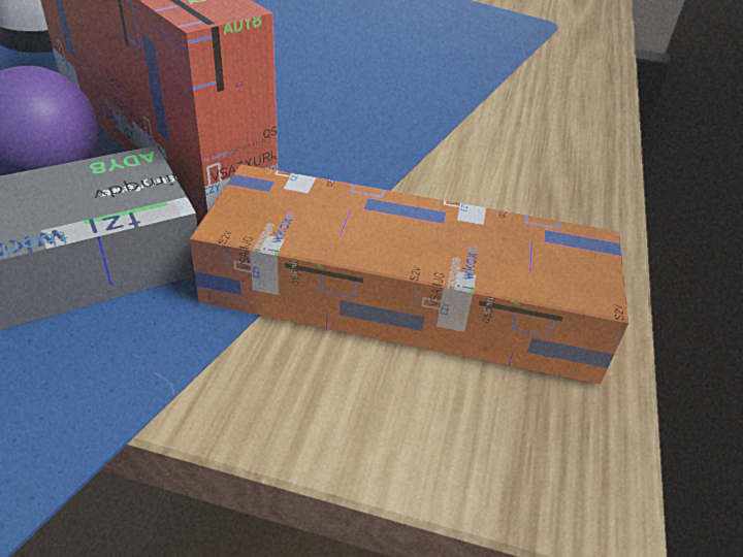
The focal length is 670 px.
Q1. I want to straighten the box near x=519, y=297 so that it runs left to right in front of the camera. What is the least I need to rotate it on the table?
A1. 12°

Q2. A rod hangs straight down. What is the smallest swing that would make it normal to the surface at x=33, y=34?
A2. 89°

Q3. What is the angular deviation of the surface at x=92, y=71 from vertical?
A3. 0°

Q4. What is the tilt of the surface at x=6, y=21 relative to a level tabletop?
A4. 90°

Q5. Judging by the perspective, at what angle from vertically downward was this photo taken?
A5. 48°

